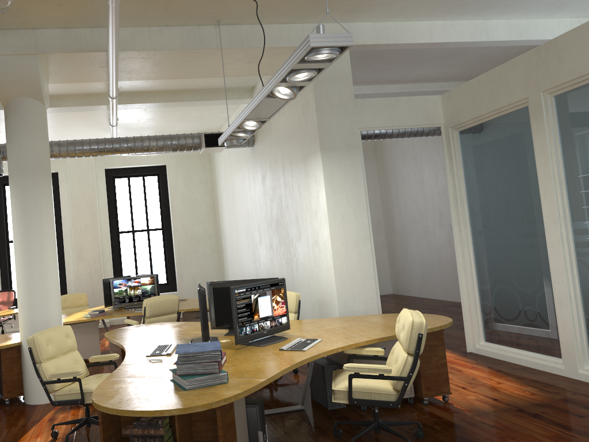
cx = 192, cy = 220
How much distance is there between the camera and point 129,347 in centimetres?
510

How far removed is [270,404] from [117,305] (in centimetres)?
421

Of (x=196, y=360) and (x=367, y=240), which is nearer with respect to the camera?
(x=196, y=360)

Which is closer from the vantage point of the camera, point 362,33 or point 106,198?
point 362,33

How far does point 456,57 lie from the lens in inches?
334

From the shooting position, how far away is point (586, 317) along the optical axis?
505 cm

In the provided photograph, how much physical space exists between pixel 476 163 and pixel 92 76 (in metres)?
5.11

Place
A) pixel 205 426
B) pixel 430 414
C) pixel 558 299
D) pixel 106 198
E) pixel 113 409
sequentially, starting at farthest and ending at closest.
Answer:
pixel 106 198 > pixel 558 299 > pixel 430 414 > pixel 205 426 > pixel 113 409

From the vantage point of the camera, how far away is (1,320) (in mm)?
10551

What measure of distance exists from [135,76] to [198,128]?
4659 millimetres

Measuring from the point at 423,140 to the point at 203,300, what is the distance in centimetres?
945

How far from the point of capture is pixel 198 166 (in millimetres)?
13344

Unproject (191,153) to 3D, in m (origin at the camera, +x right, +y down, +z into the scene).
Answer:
(-0.04, -1.75, 13.34)

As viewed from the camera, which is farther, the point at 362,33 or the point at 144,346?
the point at 362,33

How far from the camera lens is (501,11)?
679cm

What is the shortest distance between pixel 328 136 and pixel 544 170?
2.35m

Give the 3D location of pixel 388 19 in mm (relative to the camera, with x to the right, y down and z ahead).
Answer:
(2587, -2654, 6735)

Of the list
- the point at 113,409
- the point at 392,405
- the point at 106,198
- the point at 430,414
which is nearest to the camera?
the point at 113,409

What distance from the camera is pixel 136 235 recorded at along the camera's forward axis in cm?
2071

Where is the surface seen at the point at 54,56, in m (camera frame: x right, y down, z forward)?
(-1.67, -2.00, 6.18)

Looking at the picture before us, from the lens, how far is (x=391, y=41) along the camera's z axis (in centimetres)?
678

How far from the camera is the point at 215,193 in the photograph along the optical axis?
1305 centimetres

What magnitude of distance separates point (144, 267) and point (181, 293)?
7892 mm
